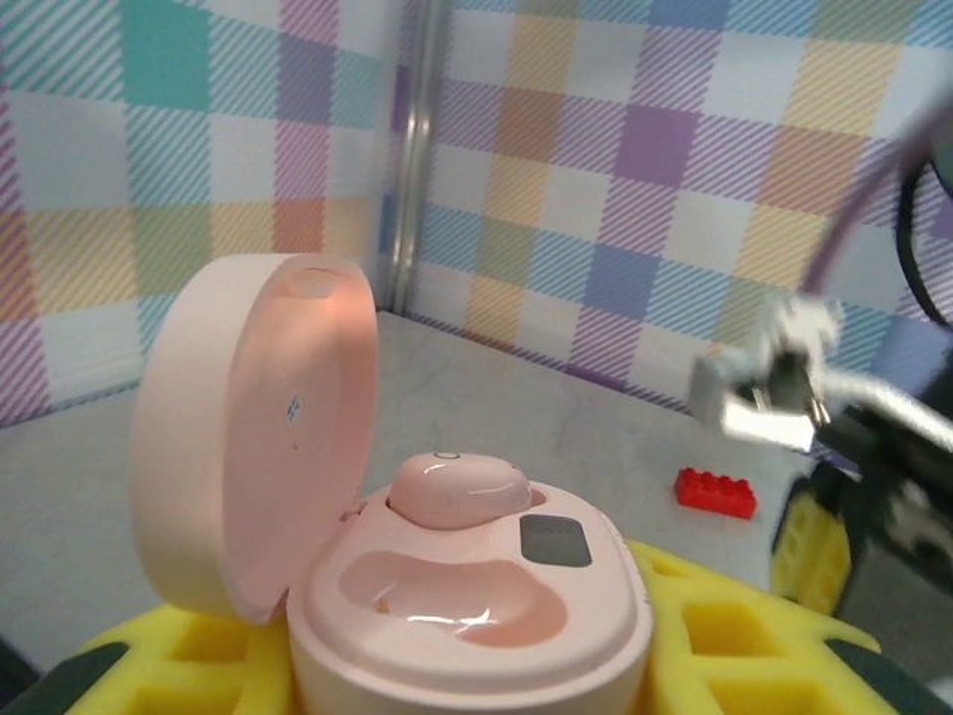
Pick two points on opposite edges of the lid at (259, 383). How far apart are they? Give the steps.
Real size ≈ 3.5 cm
Edge pixels: (221, 612), (281, 255)
Apparent size = √((281 - 221)² + (612 - 255)²) = 362 px
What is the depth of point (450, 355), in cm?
76.7
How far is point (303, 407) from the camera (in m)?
0.077
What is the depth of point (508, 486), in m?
0.083
